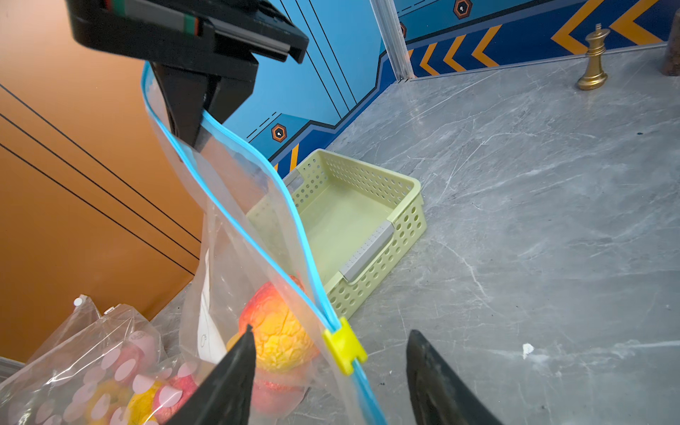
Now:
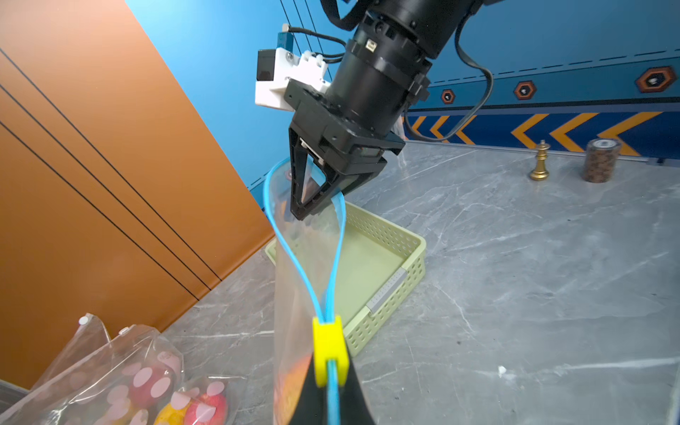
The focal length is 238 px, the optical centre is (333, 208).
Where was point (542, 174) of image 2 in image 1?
[596, 79]
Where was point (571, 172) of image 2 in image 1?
[643, 69]
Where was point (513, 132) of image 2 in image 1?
[554, 36]
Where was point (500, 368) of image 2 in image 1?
[526, 346]
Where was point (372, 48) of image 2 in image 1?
moved
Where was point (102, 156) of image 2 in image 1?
[56, 129]
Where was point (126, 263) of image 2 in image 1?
[110, 243]
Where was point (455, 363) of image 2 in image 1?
[461, 339]
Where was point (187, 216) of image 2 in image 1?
[166, 189]
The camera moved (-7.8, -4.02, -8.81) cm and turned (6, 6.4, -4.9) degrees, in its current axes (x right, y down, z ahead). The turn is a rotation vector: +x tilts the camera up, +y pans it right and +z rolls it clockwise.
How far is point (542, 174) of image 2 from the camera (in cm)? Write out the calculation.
In image 1: (596, 79)
Lens distortion: small, but non-square pixels can throw off triangulation
Estimated depth ≈ 49.5 cm
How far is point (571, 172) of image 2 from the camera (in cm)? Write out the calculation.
In image 1: (643, 69)
Lens distortion: small, but non-square pixels can throw off triangulation
Estimated depth ≈ 48.5 cm
